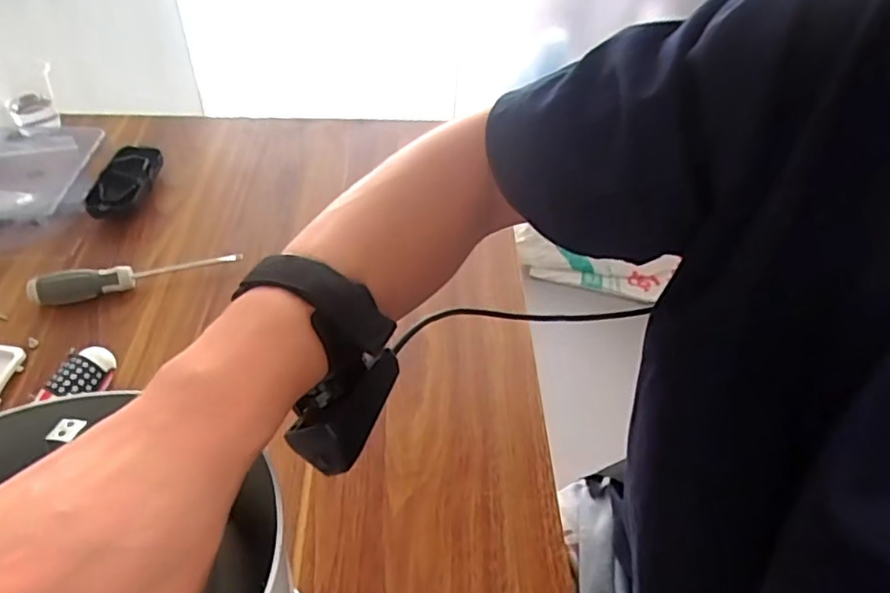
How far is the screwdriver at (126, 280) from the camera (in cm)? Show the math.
Edge pixels: (25, 289), (242, 259)
Real span across the view ≈ 20.5 cm
Span in pixels = √((242 − 25)² + (289 − 259)²) = 219 px
Focal length ≈ 600 px
Distance = focal length × real span ÷ span in pixels = 600 × 20.5 ÷ 219 = 56.2 cm
